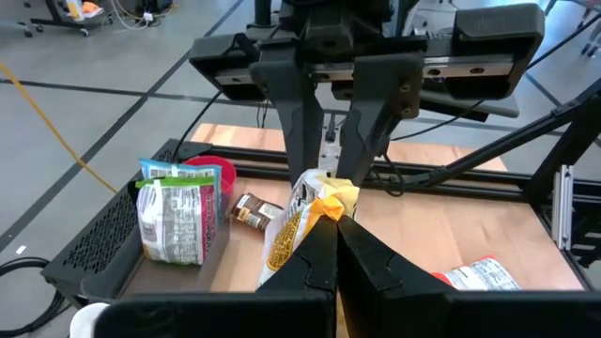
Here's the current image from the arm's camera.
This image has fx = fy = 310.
* **closest between the point at <263, 61> and the point at <531, 222>:** the point at <263, 61>
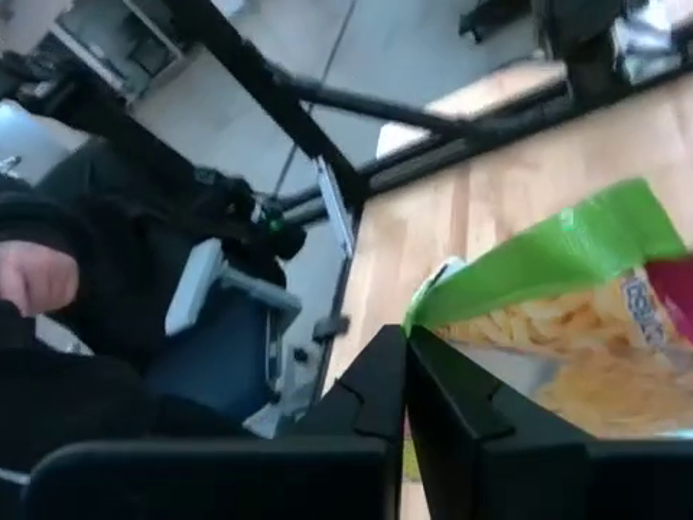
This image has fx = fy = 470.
* **closest between the point at <171, 383> and the point at <321, 373>:** the point at <321, 373>
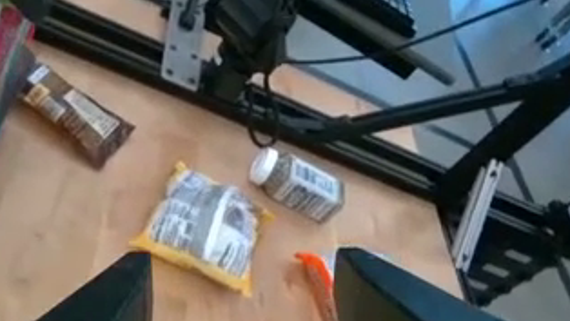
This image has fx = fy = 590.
* **closest between the point at <182, 66> and the point at <53, 118>:** the point at <53, 118>
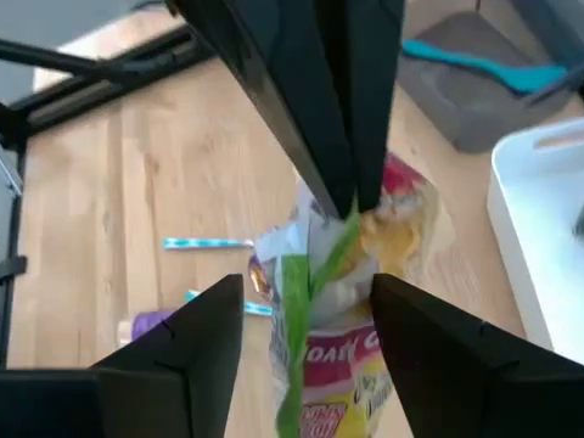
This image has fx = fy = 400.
* **closest between the point at <93, 142> and the point at <251, 17>:** the point at <251, 17>
